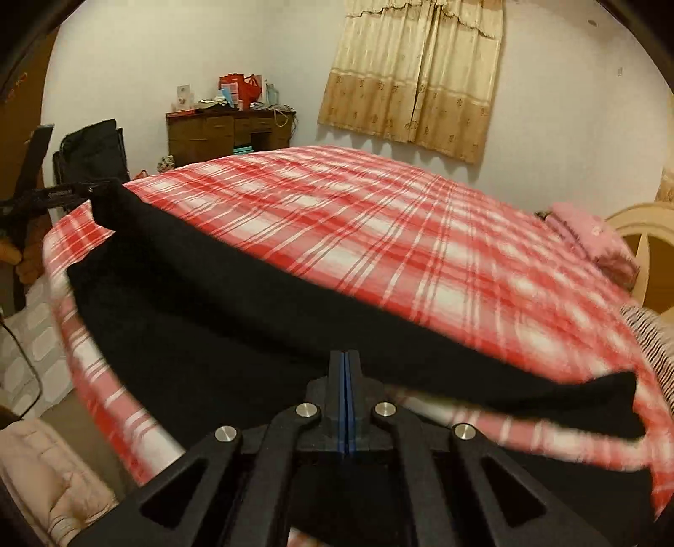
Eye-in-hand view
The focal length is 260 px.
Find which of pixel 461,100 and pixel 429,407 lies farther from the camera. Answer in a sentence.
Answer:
Pixel 461,100 is farther.
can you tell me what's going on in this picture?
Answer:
a gripper is pointed at a long piece of black fabric spread across a bed with a red and white plaid cover.
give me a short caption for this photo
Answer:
black cloth laid out on a plaid bed in a bedroom.
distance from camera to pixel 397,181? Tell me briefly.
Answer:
Looks like 32.6 inches.
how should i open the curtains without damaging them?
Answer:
slide them apart gently
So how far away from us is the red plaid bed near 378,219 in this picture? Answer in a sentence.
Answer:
I'd say 20.1 inches.
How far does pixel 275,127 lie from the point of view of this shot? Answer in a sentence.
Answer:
It's 79.9 inches away.
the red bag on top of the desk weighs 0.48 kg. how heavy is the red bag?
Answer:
the red bag weighs 0.48 kg.
